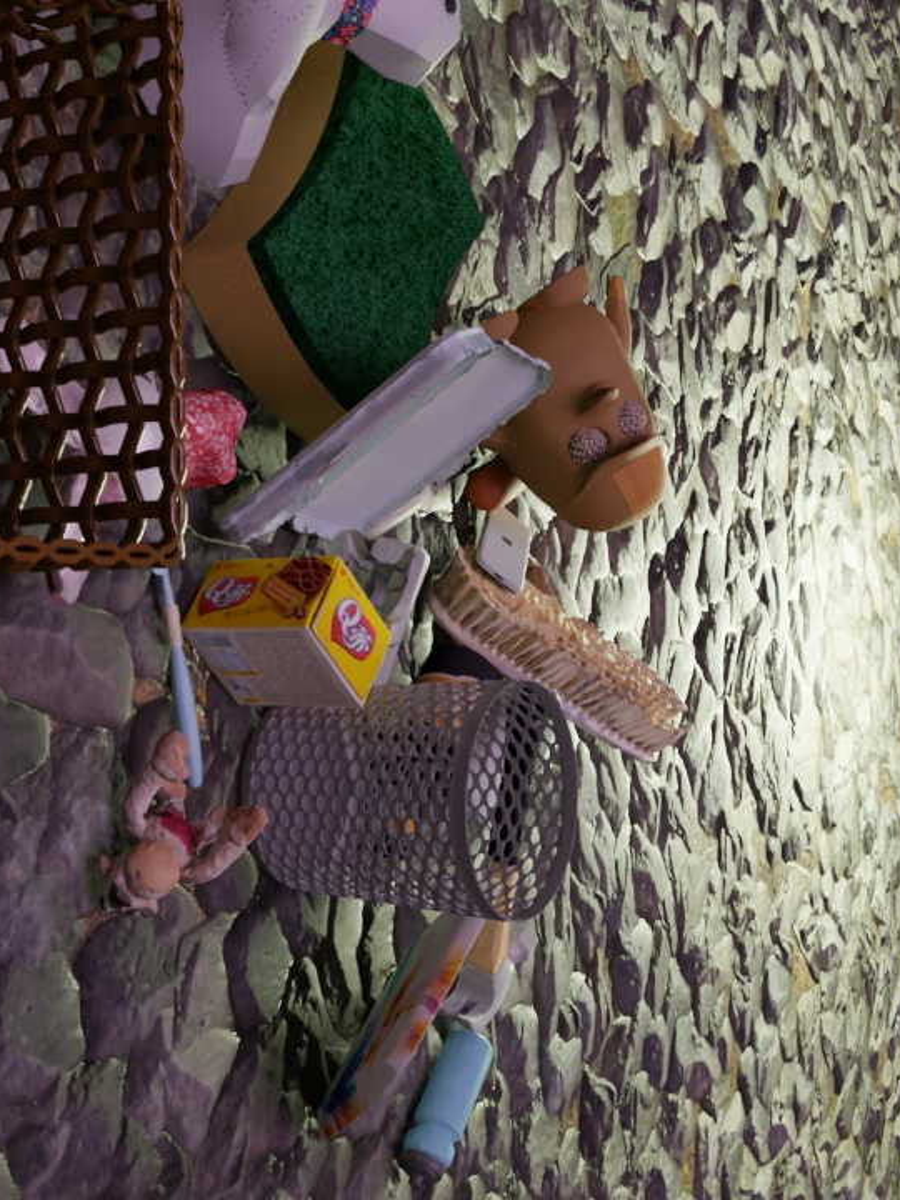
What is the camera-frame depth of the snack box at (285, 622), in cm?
99.3
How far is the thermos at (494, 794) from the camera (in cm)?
126.4
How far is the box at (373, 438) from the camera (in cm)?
102.4
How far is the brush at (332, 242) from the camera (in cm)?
107.8
